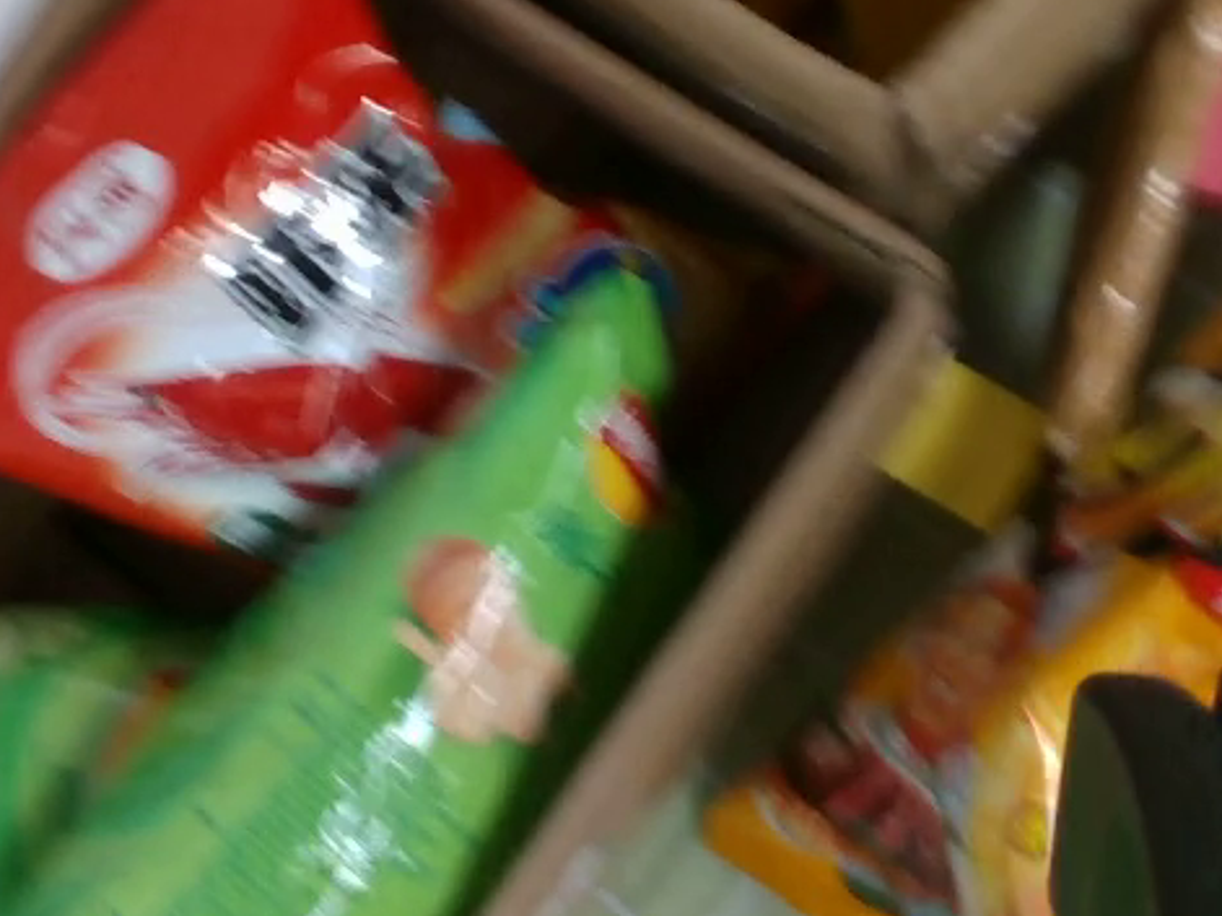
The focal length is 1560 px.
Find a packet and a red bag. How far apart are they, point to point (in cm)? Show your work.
Packet: at (294, 839), depth ≈ 31.9 cm
Red bag: at (229, 276), depth ≈ 33.9 cm
Offset in the image plane ≈ 11.7 cm
Depth offset = 33.9 − 31.9 = 2.0 cm
Distance = √(offset in the image plane² + depth offset²) = √(11.7² + 2.0²) = 11.9 cm
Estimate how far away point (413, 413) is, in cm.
36.8
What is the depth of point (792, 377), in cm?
43.4
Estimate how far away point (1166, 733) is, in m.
0.099
